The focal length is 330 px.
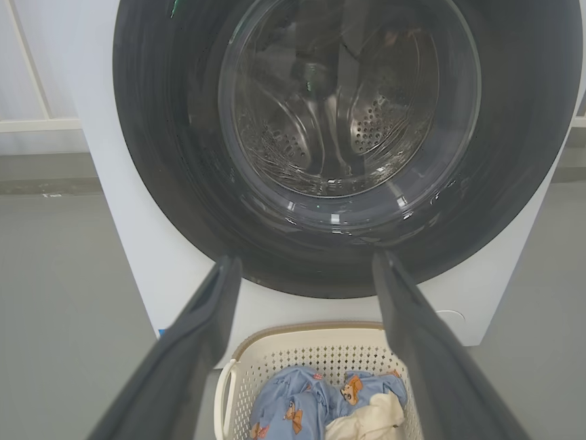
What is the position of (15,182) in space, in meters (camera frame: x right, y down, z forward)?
(-0.938, -0.126, 1.153)

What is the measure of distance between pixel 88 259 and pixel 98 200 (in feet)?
1.120

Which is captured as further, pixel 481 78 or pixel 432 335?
pixel 481 78

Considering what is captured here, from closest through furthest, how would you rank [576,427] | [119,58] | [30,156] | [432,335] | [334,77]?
[432,335] → [119,58] → [334,77] → [576,427] → [30,156]

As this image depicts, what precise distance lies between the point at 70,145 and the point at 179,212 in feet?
3.783

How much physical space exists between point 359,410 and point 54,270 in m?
0.805

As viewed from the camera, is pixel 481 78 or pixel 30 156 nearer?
pixel 481 78

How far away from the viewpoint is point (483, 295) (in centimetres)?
54.9

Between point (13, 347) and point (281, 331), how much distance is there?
54.5cm

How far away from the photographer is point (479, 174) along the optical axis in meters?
0.387

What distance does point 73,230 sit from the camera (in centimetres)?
101.5

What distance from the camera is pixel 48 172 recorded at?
1.190 meters

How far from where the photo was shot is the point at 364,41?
0.358 meters

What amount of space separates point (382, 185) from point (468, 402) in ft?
1.385

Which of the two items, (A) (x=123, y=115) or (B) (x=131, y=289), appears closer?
(A) (x=123, y=115)

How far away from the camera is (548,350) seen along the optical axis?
2.067ft

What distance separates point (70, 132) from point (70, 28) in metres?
1.108

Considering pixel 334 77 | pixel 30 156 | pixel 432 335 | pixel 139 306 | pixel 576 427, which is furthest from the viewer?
pixel 30 156

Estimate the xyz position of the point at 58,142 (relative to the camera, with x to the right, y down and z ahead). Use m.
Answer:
(-0.869, -0.286, 1.257)

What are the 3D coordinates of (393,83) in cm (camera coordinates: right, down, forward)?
(12.2, -16.6, 39.1)

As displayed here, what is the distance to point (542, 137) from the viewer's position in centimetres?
34.4

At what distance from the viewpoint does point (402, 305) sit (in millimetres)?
84

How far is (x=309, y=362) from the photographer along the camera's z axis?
0.565 meters
